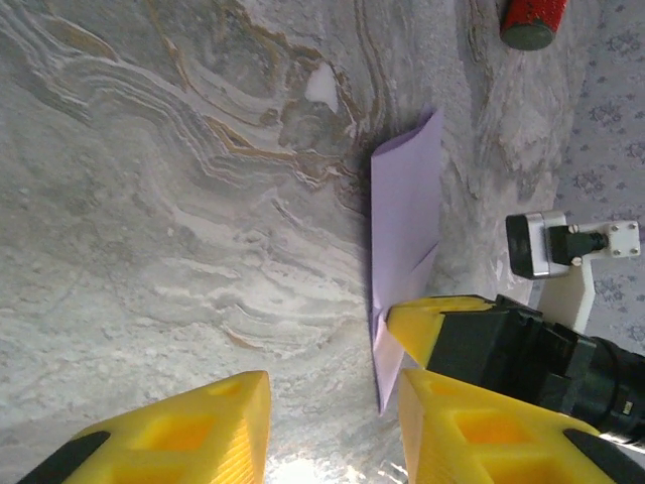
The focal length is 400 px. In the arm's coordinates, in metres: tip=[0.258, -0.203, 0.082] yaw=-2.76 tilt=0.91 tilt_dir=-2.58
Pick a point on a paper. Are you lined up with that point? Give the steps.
Paper: pixel (403, 222)
Going straight down, the gripper lands at: (172, 306)
Offset right in the picture ~ 0.157 m
Offset up in the picture ~ -0.003 m
Picture right, in the arm's axes = (cos(yaw), sin(yaw)) = (cos(-2.76), sin(-2.76)) = (-0.928, -0.372)
Picture up, in the arm's axes = (-sin(yaw), cos(yaw)) = (0.372, -0.928)
Move = offset right * picture right + offset up * picture up = 0.157 * (-0.928, -0.372) + (-0.003) * (0.372, -0.928) = (-0.147, -0.056) m
Goal = tip + move = (0.258, -0.203) + (-0.147, -0.056) = (0.111, -0.259) m
Length of the move = sqrt((-0.147)**2 + (-0.056)**2) = 0.157 m
Lined up (within 0.02 m)? 0.157 >= 0.02, so no
